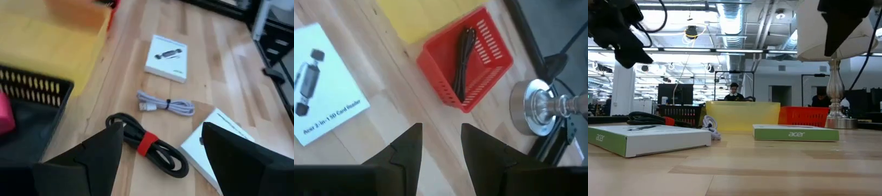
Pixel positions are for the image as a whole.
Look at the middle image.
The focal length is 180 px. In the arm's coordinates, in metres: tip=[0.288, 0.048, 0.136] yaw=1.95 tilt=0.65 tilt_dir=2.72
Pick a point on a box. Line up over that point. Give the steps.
Box: pixel (308, 81)
Spot straight below the gripper: (379, 119)
Error right in the picture ≈ -0.085 m
Error up in the picture ≈ 0.043 m
Picture right, in the arm's axes = (cos(yaw), sin(yaw)) = (cos(1.95), sin(1.95)) = (-0.370, 0.929)
Picture up, in the arm's axes = (-sin(yaw), cos(yaw)) = (-0.929, -0.370)
Move = error right × picture right + error up × picture up = -0.085 × (-0.370, 0.929) + 0.043 × (-0.929, -0.370) = (-0.008, -0.095) m
Goal = tip + move = (0.288, 0.048) + (-0.008, -0.095) = (0.280, -0.047) m
Length of the move = √((-0.008)² + (-0.095)²) = 0.095 m
Lined up before moving (within 0.02 m)? 0.095 ≥ 0.02, so no
